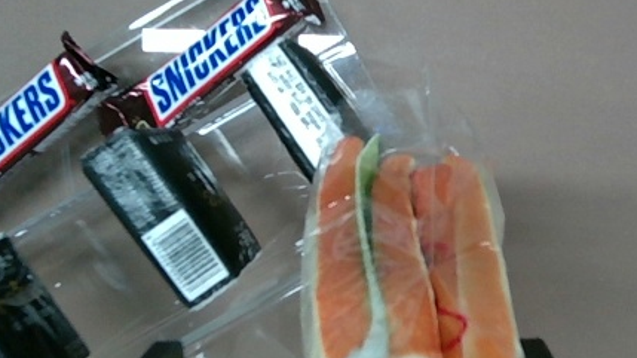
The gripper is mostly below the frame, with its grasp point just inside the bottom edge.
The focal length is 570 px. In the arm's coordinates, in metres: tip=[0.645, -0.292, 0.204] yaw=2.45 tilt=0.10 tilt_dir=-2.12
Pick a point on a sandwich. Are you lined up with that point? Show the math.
Sandwich: at (412, 340)
Spot straight below the gripper: (355, 345)
Gap right in the picture ≈ 0.015 m
Gap up in the picture ≈ 0.014 m
Picture right, in the arm's axes = (cos(yaw), sin(yaw)) = (cos(2.45), sin(2.45)) = (-0.770, 0.638)
Picture up, in the arm's axes = (-sin(yaw), cos(yaw)) = (-0.638, -0.770)
Move = gap right · picture right + gap up · picture up = 0.015 · (-0.770, 0.638) + 0.014 · (-0.638, -0.770) = (-0.020, -0.001) m
New position = tip + move = (0.645, -0.292) + (-0.020, -0.001) = (0.625, -0.293) m
Distance to move = √((-0.020)² + (-0.001)²) = 0.02002 m
Lined up (within 0.02 m)? 0.02002 ≥ 0.02, so no
